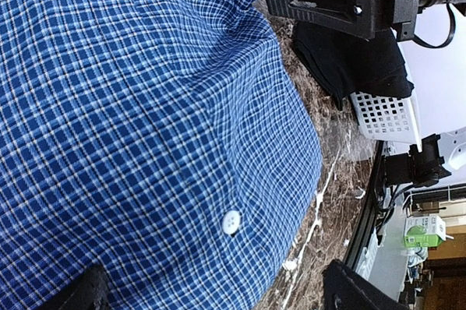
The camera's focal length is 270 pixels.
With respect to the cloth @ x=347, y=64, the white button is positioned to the left in the frame.
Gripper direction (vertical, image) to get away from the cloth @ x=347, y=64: down.
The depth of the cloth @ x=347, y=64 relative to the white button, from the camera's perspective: farther.
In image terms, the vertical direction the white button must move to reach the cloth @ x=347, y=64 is up.
